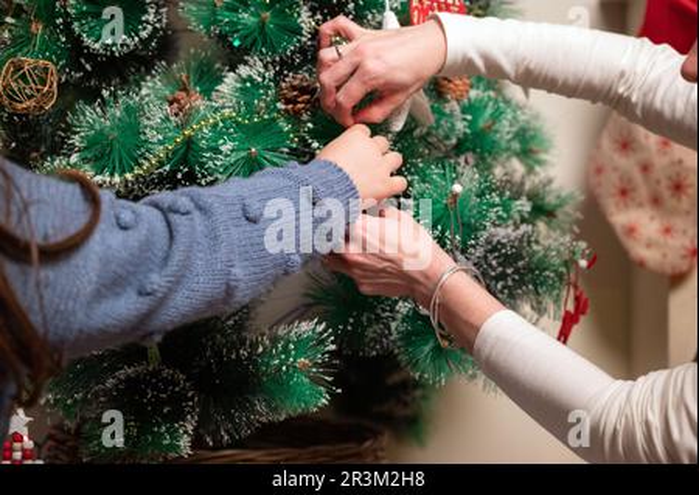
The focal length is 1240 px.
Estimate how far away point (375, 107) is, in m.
1.093
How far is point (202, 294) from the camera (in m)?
0.915
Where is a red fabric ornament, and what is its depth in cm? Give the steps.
Position in the image: (575, 301)
Edge pixels: (564, 343), (594, 255)
Size in pixels = sqrt((594 - 564)^2 + (343 - 255)^2) = 93 px
True size ≈ 9.5 cm
Depth = focal length * true size / size in pixels = 1240 * 9.5 / 93 = 126.7 cm
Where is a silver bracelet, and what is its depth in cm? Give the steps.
Position in the image: (437, 301)
Edge pixels: (437, 340), (462, 261)
Size in pixels = sqrt((462 - 437)^2 + (340 - 261)^2) = 83 px
True size ≈ 7.5 cm
Depth = focal length * true size / size in pixels = 1240 * 7.5 / 83 = 112.0 cm
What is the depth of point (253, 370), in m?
1.132
